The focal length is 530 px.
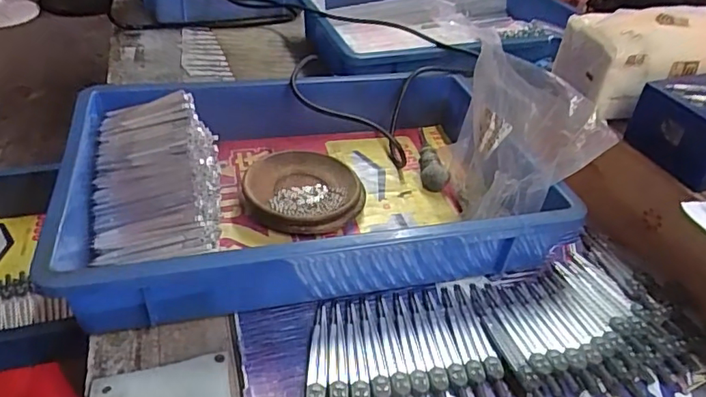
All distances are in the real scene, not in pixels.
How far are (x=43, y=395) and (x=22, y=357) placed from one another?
0.307 feet

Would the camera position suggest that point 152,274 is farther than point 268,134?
No

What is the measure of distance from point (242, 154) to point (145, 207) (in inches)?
6.30

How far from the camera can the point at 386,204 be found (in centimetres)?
54.8

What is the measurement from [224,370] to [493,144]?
0.309m

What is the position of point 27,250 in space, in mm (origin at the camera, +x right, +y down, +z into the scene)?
(-423, 67, 688)

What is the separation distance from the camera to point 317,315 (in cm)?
43.7

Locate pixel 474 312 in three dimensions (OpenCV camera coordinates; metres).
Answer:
(0.103, 0.097, 0.447)

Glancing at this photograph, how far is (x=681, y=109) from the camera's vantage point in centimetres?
44.3

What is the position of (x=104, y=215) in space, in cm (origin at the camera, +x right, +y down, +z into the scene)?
(-21.1, 1.4, 45.0)

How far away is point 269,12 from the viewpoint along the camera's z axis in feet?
2.768

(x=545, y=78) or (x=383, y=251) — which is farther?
(x=545, y=78)

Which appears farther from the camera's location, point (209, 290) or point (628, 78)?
point (628, 78)

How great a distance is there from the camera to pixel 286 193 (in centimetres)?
52.2

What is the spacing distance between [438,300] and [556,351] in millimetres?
103

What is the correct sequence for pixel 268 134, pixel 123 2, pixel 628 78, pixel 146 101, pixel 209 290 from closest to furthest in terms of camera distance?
pixel 209 290 → pixel 628 78 → pixel 146 101 → pixel 268 134 → pixel 123 2

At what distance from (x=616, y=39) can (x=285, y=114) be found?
0.339 metres

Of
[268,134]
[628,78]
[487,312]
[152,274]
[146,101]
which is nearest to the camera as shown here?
[152,274]

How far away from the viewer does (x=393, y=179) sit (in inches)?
23.24

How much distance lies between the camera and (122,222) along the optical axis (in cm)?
44.8

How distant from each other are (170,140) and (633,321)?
1.425 ft

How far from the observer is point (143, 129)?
0.513 m

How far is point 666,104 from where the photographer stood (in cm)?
45.4
